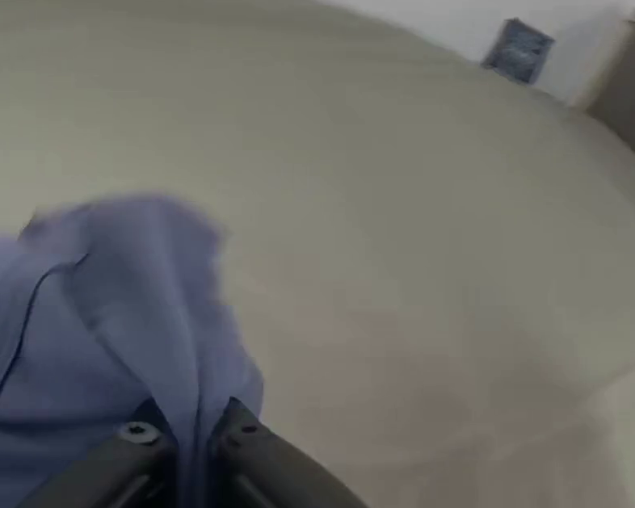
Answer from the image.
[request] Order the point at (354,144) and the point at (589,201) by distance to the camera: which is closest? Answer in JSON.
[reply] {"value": "point at (354,144)"}
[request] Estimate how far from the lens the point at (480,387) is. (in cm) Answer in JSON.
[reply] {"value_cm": 29.8}
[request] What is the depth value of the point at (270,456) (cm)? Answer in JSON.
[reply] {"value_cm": 8.4}
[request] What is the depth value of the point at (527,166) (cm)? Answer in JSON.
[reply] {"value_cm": 61.0}
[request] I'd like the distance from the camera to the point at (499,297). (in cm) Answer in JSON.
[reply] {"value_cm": 37.4}
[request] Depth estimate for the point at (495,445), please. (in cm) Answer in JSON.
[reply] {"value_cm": 27.2}
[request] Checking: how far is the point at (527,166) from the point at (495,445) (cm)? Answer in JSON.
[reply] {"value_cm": 44.9}
